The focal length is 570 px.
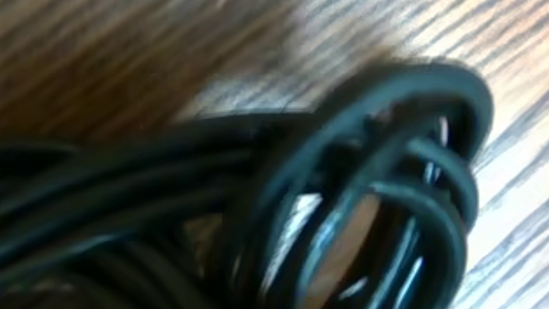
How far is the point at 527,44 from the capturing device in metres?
0.111

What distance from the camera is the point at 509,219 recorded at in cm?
12.4

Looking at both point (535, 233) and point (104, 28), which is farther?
point (535, 233)

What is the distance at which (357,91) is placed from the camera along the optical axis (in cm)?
9.7

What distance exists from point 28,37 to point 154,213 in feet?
0.114

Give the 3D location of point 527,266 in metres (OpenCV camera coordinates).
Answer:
(0.057, 0.025, 0.130)

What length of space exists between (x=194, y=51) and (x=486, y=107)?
54 mm

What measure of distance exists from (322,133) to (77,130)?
0.042 meters

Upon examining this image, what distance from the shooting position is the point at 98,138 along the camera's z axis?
9.8 cm

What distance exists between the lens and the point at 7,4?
8.7 centimetres

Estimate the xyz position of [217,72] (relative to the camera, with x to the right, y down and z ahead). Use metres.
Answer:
(-0.010, -0.014, 0.099)

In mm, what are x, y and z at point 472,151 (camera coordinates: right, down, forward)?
(37, -1, 106)

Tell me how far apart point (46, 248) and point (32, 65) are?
30mm

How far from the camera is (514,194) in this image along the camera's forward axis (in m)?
0.122

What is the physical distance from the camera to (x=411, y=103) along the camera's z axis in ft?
0.325

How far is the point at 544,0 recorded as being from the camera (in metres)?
0.108

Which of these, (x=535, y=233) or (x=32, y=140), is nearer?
(x=32, y=140)

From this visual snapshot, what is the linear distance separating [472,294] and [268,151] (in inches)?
2.57

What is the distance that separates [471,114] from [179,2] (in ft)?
0.179

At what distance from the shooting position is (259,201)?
0.092 m
